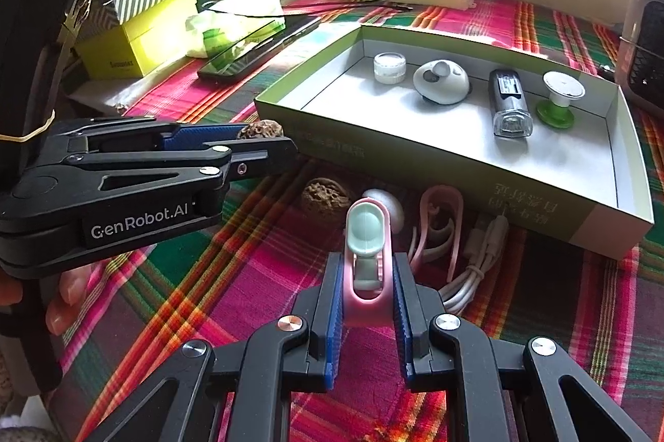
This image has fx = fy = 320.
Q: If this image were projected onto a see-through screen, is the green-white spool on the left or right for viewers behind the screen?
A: Left
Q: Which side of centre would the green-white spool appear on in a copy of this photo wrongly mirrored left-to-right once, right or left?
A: Left
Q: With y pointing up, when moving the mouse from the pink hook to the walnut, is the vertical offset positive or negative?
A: Positive
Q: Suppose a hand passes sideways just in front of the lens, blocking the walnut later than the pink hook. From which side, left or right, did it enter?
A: Right
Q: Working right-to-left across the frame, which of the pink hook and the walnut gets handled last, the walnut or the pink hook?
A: The walnut
